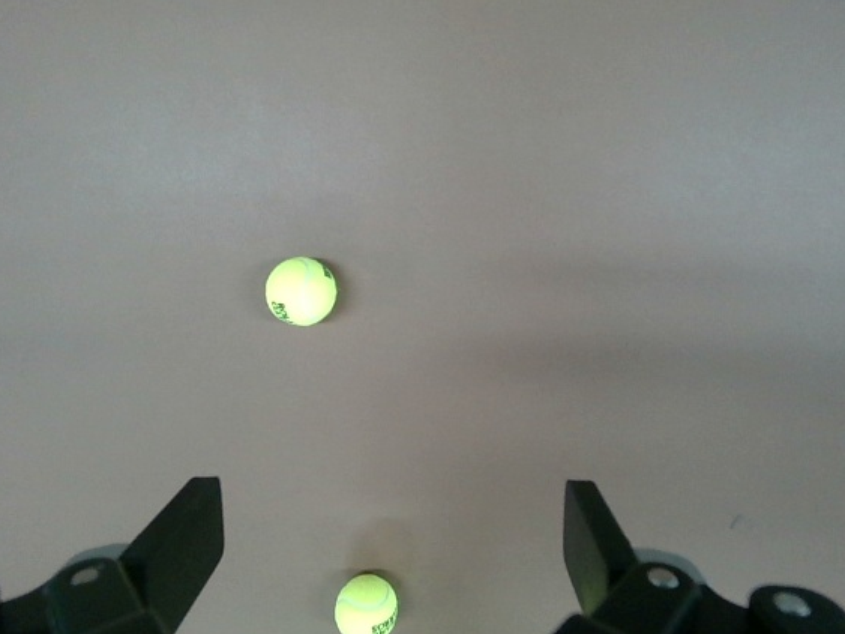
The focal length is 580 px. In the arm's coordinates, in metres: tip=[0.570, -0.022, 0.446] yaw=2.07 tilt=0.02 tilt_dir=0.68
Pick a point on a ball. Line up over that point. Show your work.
Ball: at (299, 287)
Spot straight below the gripper: (418, 305)
Offset right in the picture ≈ -0.111 m
Offset up in the picture ≈ 0.025 m
Picture right, in the arm's axes = (cos(yaw), sin(yaw)) = (cos(2.07), sin(2.07)) = (-0.479, 0.878)
Picture up, in the arm's axes = (-sin(yaw), cos(yaw)) = (-0.878, -0.479)
Move = offset right × picture right + offset up × picture up = -0.111 × (-0.479, 0.878) + 0.025 × (-0.878, -0.479) = (0.031, -0.109) m
New position = tip + move = (0.570, -0.022) + (0.031, -0.109) = (0.601, -0.131) m
Length of the move = √(0.031² + (-0.109)²) = 0.113 m
Lined up before moving (within 0.02 m)? 0.113 ≥ 0.02, so no
